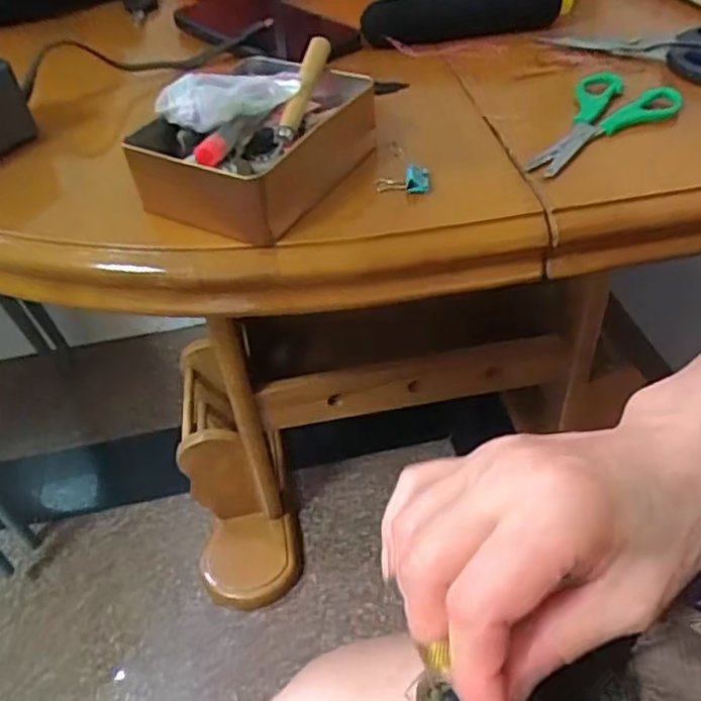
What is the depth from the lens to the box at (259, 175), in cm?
37.7
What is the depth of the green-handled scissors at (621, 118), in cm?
39.9
